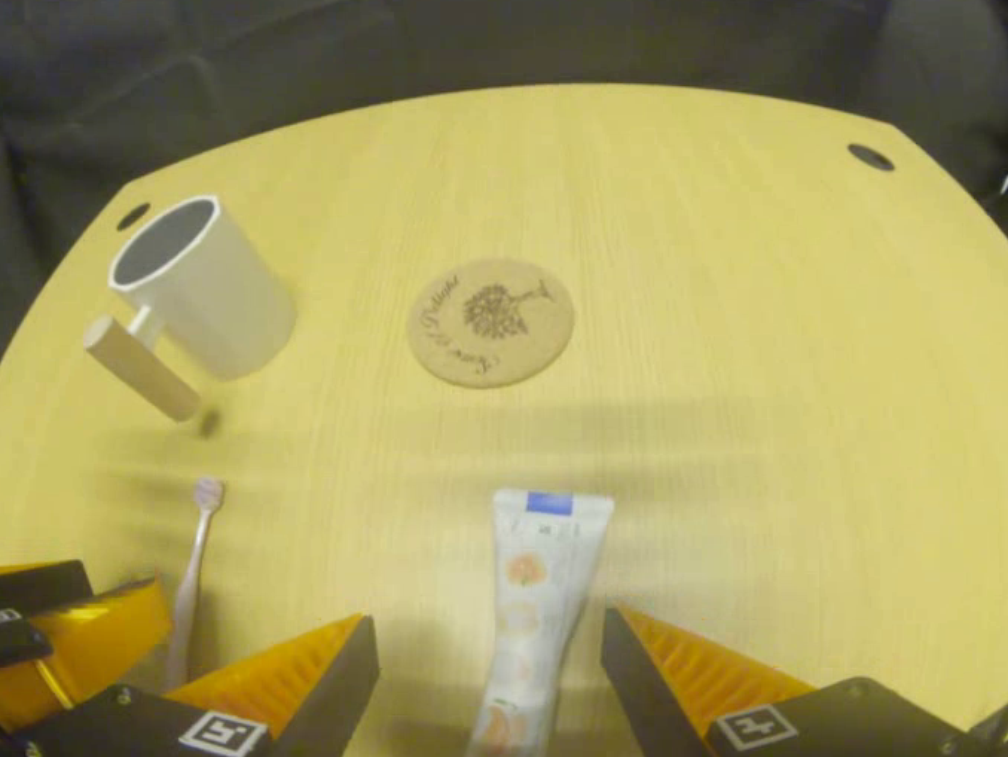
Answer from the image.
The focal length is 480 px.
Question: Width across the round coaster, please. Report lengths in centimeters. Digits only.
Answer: 8.7

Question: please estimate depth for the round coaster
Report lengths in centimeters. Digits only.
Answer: 24.5

